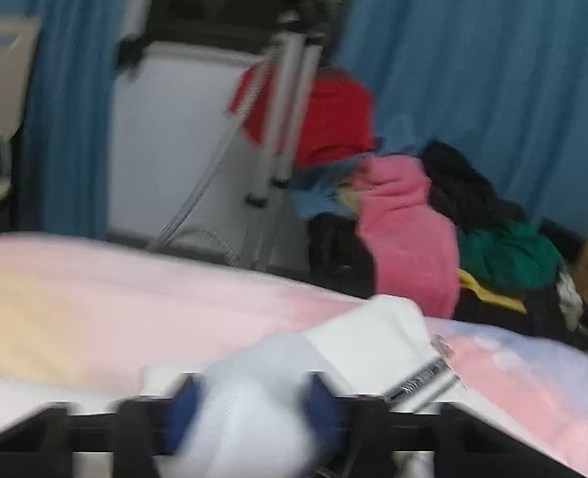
<question>Between the spot at pixel [139, 112] and the spot at pixel [300, 33], which is further from where the shot was taken?</question>
<answer>spot at pixel [139, 112]</answer>
<question>Which of the spot at pixel [535, 358] and the spot at pixel [46, 329] is at the front, depth-wise?</question>
<answer>spot at pixel [46, 329]</answer>
<question>How much distance lies between the spot at pixel [198, 177] and the spot at pixel [46, 329], point to point? (Unit: cm)</question>
<answer>140.1</answer>
<question>What is the distance between the camera and the spot at pixel [198, 177]? (Unit: cm)</question>
<answer>159.7</answer>
<question>Compute the norm of the vector from the spot at pixel [291, 2] to the spot at pixel [300, 33]. (Unit: cm)</question>
<answer>10.1</answer>
<question>Please report the distance between the lens and the spot at pixel [162, 208]. (Unit: cm)</question>
<answer>165.9</answer>
<question>Guess how far the spot at pixel [291, 2] is from the lens. (Unit: cm)</question>
<answer>76.6</answer>
<question>I'd like to know the distance between the spot at pixel [535, 358] and the spot at pixel [162, 208]. (Unit: cm)</question>
<answer>157.5</answer>
